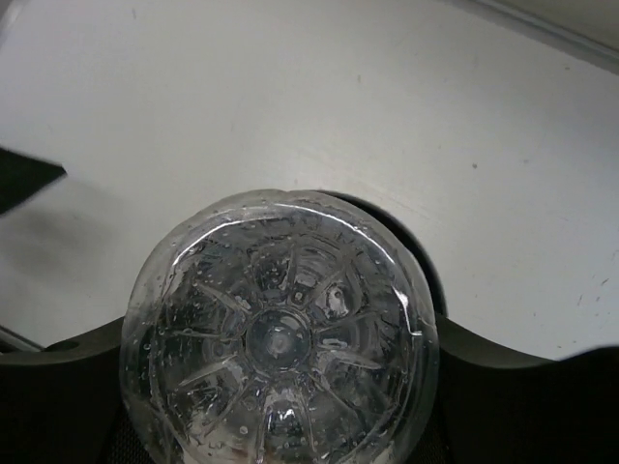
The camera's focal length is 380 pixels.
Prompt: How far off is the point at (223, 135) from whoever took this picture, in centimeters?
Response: 53.2 centimetres.

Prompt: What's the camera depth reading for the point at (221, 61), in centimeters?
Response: About 54.4 centimetres from the camera.

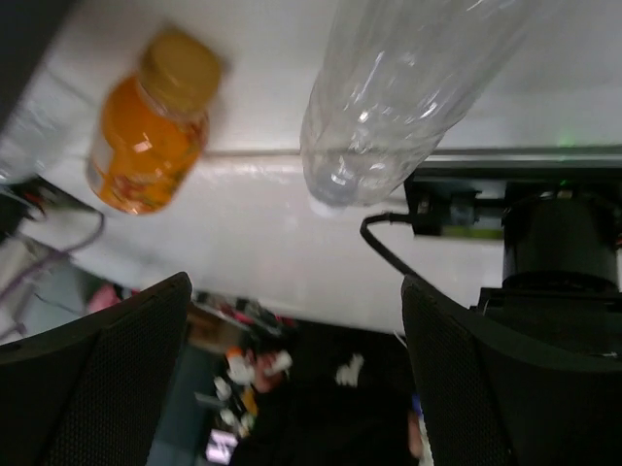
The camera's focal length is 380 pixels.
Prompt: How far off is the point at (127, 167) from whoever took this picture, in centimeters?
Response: 22.5 centimetres.

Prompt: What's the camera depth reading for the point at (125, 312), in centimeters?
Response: About 10.1 centimetres from the camera.

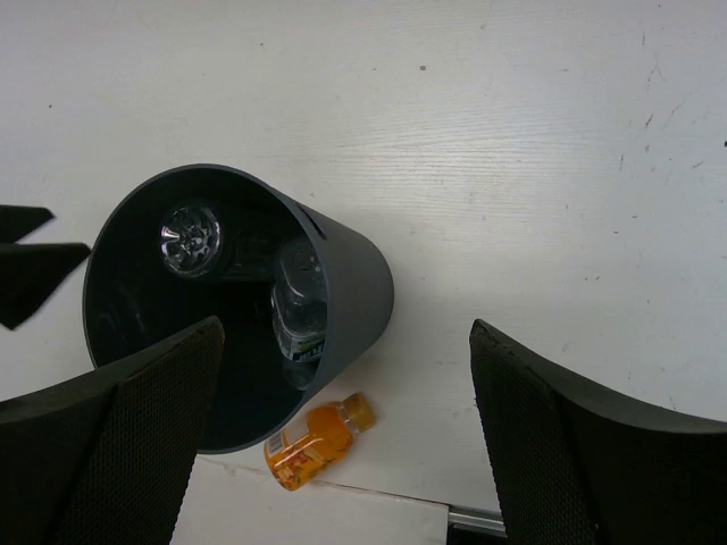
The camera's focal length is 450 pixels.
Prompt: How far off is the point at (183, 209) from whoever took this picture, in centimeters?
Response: 32.2 centimetres.

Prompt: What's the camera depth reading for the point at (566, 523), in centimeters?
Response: About 7.8 centimetres from the camera.

